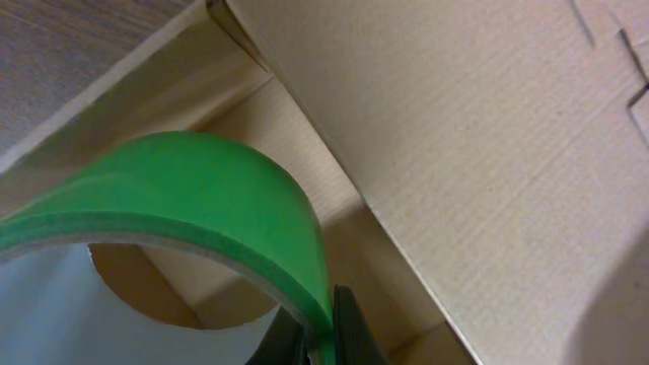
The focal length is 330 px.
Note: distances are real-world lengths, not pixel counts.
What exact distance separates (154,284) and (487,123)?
196mm

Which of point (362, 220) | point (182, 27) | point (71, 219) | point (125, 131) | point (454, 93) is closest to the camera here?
point (71, 219)

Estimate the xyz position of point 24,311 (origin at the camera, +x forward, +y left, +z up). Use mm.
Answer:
(100, 91, -40)

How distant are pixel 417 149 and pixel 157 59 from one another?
0.081 m

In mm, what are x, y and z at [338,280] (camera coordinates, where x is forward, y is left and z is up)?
(204, -10, -61)

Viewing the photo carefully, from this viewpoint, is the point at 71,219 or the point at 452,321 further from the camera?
the point at 452,321

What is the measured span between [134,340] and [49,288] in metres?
0.037

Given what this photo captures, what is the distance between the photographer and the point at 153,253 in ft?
0.668

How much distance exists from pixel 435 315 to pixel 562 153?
0.130 meters

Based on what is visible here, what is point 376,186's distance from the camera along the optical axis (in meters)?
0.098

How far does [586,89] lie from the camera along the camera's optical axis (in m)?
0.125

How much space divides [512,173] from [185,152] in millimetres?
106

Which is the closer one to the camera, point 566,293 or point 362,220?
point 566,293

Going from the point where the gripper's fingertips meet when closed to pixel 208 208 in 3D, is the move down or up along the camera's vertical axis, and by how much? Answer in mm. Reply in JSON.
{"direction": "up", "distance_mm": 29}

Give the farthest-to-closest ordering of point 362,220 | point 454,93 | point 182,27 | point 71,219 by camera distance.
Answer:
1. point 362,220
2. point 454,93
3. point 182,27
4. point 71,219

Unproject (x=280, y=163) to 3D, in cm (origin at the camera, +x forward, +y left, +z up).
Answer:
(19.4, 2.4, 1.1)

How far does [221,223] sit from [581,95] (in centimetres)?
13.8

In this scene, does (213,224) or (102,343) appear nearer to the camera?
(213,224)

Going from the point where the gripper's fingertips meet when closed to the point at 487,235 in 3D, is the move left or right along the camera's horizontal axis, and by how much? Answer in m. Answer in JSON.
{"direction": "right", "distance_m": 0.055}

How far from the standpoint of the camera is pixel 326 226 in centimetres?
19.9

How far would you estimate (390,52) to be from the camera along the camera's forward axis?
101 mm

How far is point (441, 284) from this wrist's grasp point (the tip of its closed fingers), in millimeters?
39

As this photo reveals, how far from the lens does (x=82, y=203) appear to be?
0.066 m

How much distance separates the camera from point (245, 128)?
0.628 ft

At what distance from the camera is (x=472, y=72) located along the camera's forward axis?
0.110 m

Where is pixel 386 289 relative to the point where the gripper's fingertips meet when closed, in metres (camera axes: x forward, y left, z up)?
(0.110, -0.041, -0.032)

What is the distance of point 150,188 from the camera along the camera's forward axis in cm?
7.2
